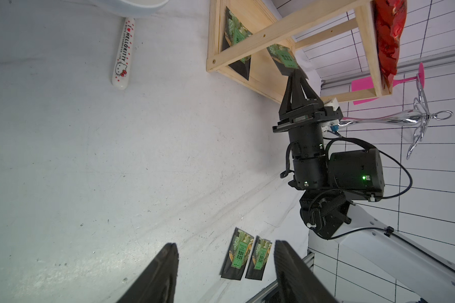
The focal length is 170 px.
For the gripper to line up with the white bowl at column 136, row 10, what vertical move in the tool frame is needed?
5.0 in up
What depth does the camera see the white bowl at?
~6.5 in
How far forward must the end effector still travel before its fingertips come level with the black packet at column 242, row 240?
~7.6 in
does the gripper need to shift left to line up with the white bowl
yep
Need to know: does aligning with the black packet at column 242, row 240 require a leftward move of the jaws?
nope
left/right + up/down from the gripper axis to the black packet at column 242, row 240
1.9 in right / 9.7 in down
